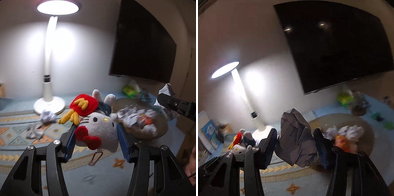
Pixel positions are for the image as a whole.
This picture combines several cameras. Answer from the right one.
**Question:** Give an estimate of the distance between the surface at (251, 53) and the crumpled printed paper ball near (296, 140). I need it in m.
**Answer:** 0.530 m

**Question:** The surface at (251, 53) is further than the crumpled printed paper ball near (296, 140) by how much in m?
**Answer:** 0.348 m

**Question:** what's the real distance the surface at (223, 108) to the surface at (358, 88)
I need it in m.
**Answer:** 1.008 m

